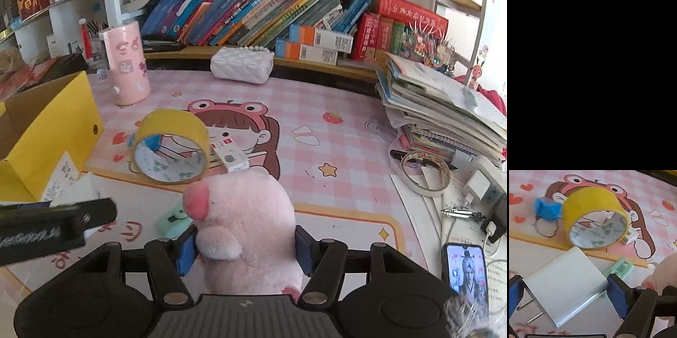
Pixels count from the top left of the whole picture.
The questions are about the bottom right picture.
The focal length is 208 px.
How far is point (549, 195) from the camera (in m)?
0.37
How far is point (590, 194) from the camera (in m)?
0.26
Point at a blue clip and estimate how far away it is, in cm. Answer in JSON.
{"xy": [544, 209], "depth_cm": 31.3}
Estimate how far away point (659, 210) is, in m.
0.44
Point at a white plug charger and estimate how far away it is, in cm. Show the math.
Position in the image: (565, 283)
Edge pixels: (541, 268), (576, 314)
Apparent size = √((576 − 541)² + (314 − 268)²) = 58 px
Actual size ≈ 3.7 cm
Depth = focal length × actual size / apparent size = 208 × 3.7 / 58 = 13.3 cm
